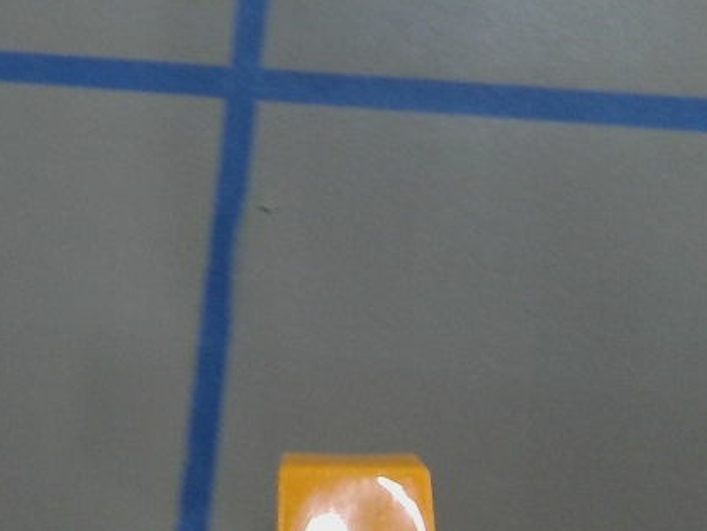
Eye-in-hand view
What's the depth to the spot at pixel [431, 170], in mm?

236 mm

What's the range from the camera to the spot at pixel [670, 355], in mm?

225 mm

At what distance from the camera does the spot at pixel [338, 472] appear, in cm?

15.6 cm

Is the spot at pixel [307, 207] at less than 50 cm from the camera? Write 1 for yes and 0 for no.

1

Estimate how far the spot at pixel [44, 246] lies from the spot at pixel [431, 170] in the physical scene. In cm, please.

12.1 cm

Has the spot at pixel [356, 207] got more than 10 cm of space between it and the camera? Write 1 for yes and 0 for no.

1

